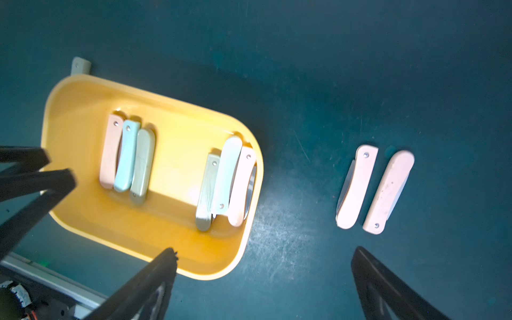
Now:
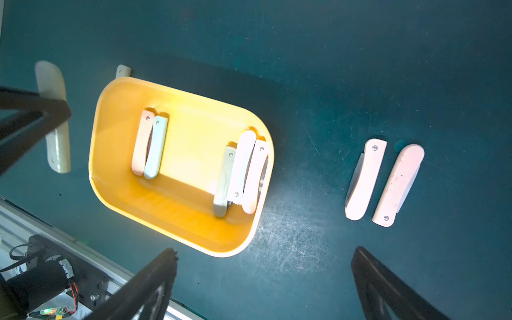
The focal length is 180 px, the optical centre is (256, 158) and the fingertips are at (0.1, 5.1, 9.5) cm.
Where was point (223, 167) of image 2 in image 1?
[205, 176]
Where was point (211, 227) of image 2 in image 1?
[193, 244]
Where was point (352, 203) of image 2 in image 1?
[343, 211]
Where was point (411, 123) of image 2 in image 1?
[401, 129]
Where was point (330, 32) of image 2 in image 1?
[321, 31]
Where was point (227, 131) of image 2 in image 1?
[209, 137]
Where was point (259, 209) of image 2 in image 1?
[249, 223]
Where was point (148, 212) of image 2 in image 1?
[118, 230]
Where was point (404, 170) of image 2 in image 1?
[395, 177]
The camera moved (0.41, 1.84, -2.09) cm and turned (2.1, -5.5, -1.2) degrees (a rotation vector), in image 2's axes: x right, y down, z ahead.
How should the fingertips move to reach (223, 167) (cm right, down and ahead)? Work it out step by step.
In image 1: (205, 176)
Lens distortion: small
With the camera's turn undone = (205, 176) rotated by (-2.1, 5.5, 1.2) degrees = (223, 181)
Parallax in y = 181 - 167 = 14 px
Pixels from centre = 181 - 158 = 23 px
Depth = (focal length * move down - pixels from centre * move ahead) / parallax = (180 * 1.84 - 23 * (-2.09)) / 14 = (331.2 - (-48.07)) / 14 = 379.27 / 14 = 27.1 cm
Right of the camera ≈ -5.1 cm
Down from the camera ≈ 1.2 cm
Offset = (right, down, depth) - fingertips = (-5.1, 1.2, 27.1) - (0.1, 5.1, 9.5) = (-5.2, -3.9, 17.6) cm
Would closing now pinch that exact spot? no
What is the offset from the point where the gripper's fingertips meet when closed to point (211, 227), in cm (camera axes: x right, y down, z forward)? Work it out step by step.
In image 1: (193, 244)
Lens distortion: small
With the camera's turn undone = (193, 244) rotated by (-2.1, 5.5, 1.2) degrees = (209, 248)
Parallax in y = 248 - 227 = 21 px
Pixels from centre = 248 - 158 = 90 px
Depth = (focal length * move down - pixels from centre * move ahead) / parallax = (180 * 1.84 - 90 * (-2.09)) / 21 = (331.2 - (-188.1)) / 21 = 519.3 / 21 = 24.7 cm
Right of the camera ≈ -6.2 cm
Down from the camera ≈ 8.9 cm
Offset = (right, down, depth) - fingertips = (-6.2, 8.9, 24.7) - (0.1, 5.1, 9.5) = (-6.3, 3.8, 15.2) cm
Would closing now pinch that exact spot? no
